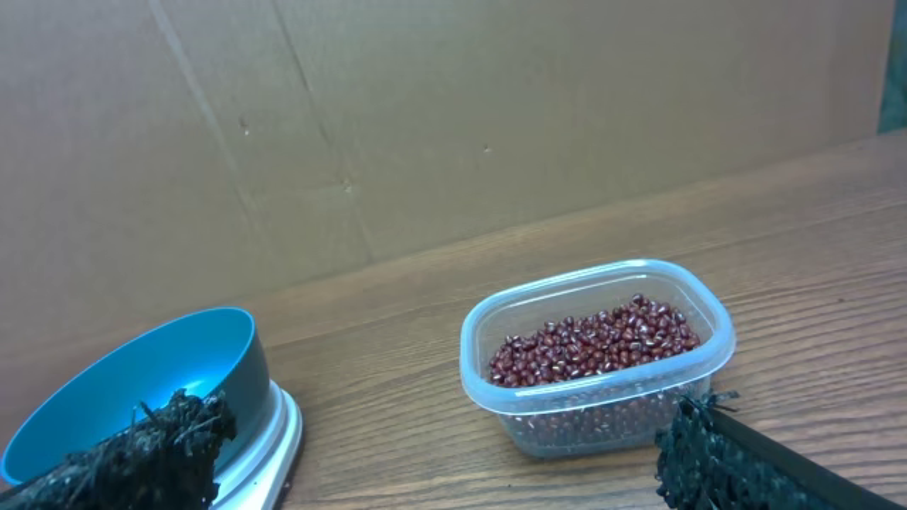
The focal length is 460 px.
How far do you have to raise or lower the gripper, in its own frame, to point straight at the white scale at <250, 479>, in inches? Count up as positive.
-8.0
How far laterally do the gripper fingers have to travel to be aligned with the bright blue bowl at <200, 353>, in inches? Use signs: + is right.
-8.8
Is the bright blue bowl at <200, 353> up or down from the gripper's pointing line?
down
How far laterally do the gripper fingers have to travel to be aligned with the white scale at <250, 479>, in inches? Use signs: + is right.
-5.5
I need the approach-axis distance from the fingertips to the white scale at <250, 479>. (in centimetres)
15.0
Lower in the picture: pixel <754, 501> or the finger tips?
pixel <754, 501>
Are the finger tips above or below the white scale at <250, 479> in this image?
above
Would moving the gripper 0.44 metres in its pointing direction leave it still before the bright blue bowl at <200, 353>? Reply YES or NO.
NO
